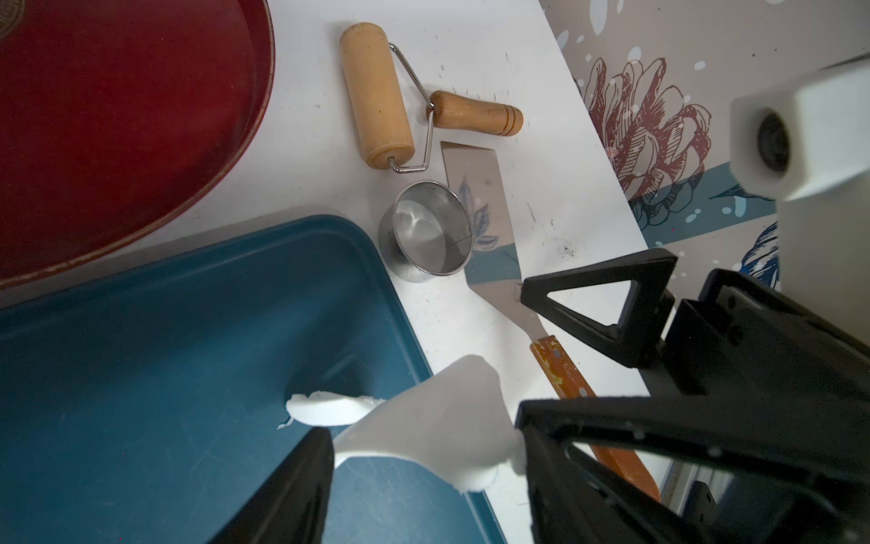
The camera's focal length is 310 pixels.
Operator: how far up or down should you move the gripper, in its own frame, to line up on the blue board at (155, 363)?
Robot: down 2.4 centimetres
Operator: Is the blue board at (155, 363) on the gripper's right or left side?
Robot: left
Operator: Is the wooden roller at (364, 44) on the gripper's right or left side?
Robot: left
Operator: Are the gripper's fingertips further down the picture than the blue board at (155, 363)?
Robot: yes
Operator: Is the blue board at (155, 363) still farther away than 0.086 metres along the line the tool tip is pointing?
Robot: no
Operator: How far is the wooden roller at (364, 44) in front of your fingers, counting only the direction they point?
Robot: 20.9 centimetres
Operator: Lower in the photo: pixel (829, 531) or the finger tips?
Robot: pixel (829, 531)
